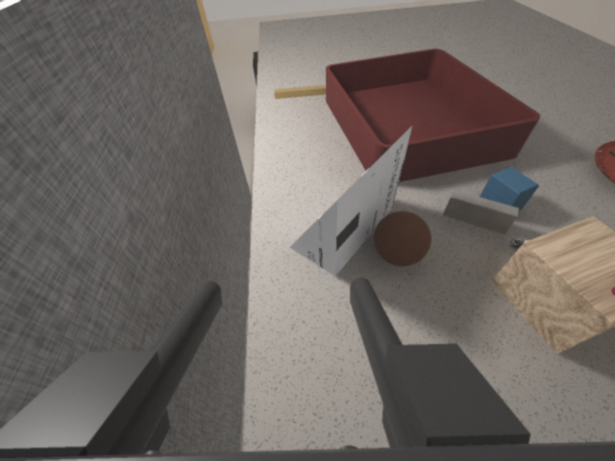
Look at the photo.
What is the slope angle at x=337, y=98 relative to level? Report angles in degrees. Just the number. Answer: 90
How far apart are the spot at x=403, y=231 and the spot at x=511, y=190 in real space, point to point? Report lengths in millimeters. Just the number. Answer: 177
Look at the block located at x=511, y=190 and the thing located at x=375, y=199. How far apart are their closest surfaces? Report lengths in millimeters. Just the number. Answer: 127
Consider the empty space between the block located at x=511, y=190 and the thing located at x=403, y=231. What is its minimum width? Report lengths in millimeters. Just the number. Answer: 131
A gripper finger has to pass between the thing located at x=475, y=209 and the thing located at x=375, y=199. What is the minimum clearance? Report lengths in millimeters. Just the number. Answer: 70
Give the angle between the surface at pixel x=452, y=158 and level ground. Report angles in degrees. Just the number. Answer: 90
